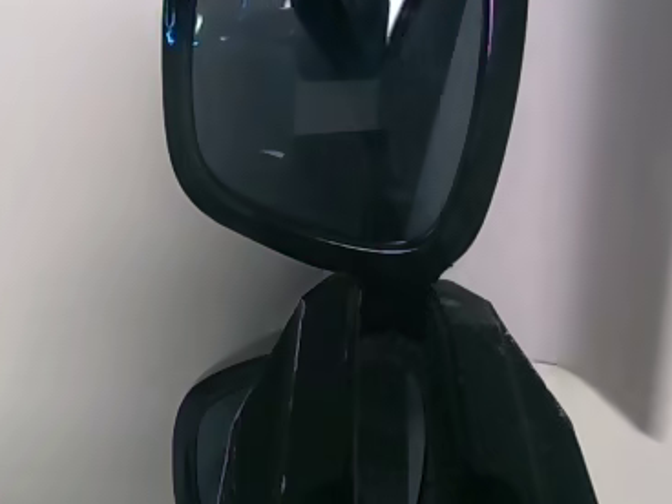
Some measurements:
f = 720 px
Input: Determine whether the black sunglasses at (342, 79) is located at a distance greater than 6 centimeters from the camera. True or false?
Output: True
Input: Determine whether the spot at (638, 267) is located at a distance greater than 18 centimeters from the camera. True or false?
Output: True
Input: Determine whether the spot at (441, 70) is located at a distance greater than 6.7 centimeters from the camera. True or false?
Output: True
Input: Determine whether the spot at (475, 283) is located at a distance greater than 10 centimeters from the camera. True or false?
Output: True
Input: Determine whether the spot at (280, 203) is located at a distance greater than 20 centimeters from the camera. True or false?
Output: False
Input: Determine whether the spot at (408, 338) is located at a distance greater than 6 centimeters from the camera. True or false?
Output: True
